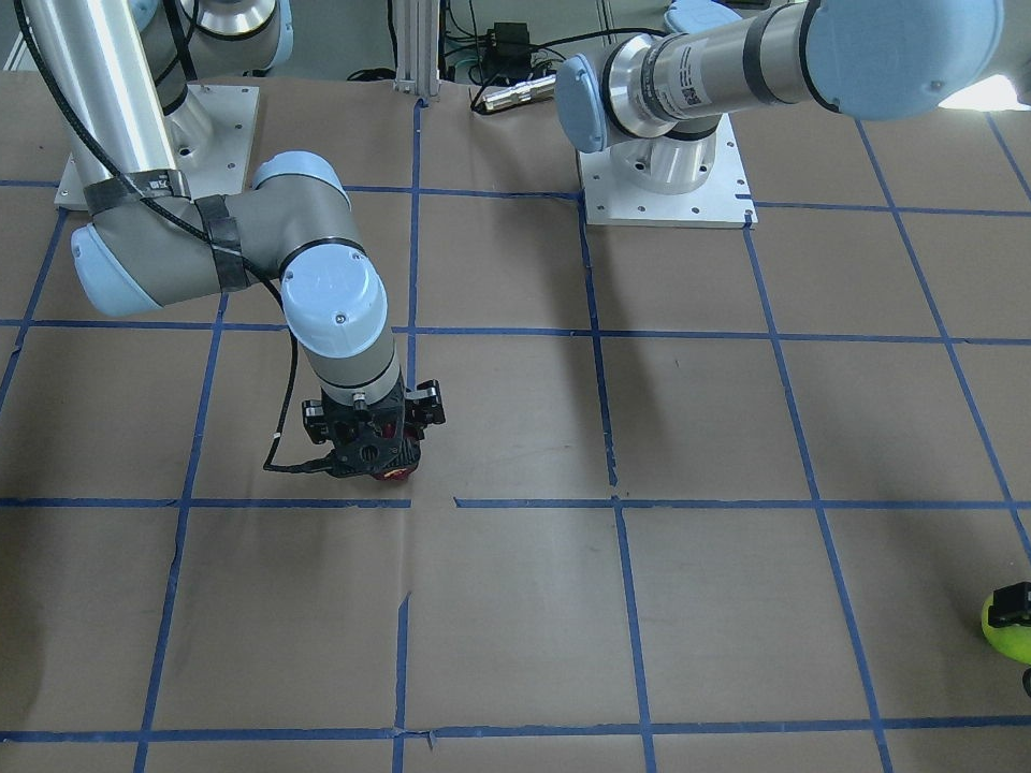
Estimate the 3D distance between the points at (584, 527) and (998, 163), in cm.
92.8
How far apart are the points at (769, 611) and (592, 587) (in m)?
0.193
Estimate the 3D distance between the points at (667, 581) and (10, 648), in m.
0.689
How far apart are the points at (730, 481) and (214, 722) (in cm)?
61.9
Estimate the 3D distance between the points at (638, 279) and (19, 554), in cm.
82.1
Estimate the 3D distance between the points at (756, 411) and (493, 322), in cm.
35.2
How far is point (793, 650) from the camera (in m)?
0.795
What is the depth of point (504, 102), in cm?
117.3
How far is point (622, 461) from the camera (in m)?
0.896
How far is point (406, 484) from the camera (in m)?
0.856
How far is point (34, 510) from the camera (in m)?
0.830
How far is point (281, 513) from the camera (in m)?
0.838
